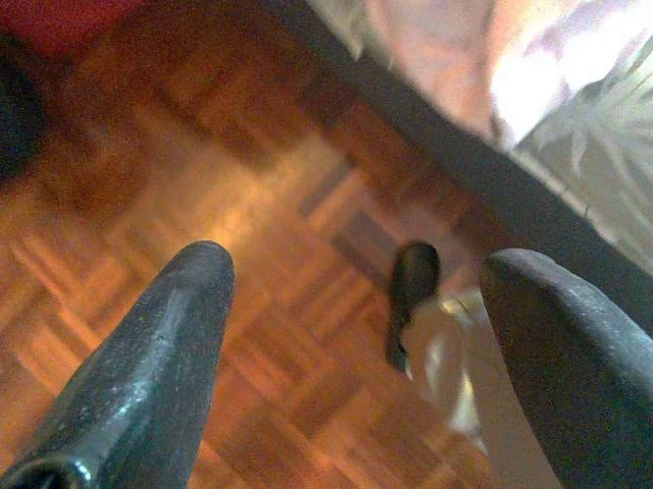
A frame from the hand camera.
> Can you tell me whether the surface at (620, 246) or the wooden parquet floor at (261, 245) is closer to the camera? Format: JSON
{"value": "surface at (620, 246)"}
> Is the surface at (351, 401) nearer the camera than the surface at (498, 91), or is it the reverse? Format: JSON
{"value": "surface at (498, 91)"}
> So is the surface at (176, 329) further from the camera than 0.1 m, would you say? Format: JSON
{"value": false}
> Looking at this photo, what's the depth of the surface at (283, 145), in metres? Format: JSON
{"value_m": 0.663}
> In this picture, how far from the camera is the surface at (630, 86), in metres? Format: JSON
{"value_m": 0.253}
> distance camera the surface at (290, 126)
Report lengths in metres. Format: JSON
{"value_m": 0.662}
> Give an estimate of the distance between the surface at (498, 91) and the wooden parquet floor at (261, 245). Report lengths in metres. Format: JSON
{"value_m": 0.489}
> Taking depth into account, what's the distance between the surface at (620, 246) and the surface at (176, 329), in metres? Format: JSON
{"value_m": 0.429}
